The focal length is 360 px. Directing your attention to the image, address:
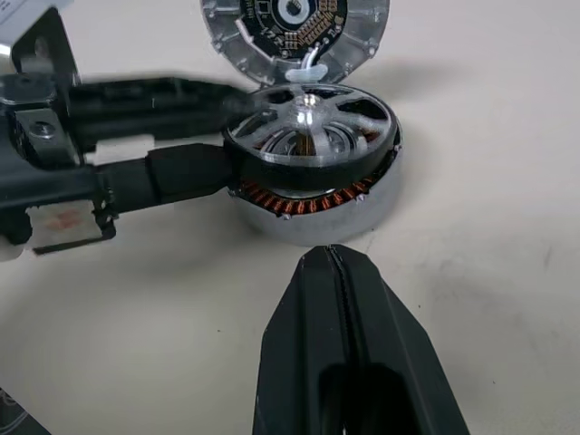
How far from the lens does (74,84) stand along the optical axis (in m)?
0.126

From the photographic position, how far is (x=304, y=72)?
20.1cm

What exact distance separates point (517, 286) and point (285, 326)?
121 millimetres

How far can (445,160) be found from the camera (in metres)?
0.192

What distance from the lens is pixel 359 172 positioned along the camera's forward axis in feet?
0.521

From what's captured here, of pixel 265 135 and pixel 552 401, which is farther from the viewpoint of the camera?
pixel 265 135

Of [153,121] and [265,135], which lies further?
[265,135]

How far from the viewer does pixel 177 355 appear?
0.163 metres

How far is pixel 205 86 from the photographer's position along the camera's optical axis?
6.10 inches

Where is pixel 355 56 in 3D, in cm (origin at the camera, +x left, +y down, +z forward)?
(-3.7, -8.6, 18.9)

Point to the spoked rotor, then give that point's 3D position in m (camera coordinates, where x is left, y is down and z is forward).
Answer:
[309,121], at (-0.011, -0.047, 0.175)

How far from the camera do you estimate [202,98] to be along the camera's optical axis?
152mm

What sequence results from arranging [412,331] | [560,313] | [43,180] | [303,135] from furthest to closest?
[303,135]
[560,313]
[43,180]
[412,331]

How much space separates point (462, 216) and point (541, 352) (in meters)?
0.065

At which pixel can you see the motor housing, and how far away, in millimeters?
[316,195], 164 millimeters

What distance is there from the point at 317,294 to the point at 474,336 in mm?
98

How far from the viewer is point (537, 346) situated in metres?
0.131

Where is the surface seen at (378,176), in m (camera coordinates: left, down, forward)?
(-0.042, -0.019, 0.163)

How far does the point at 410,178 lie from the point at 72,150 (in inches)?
6.14
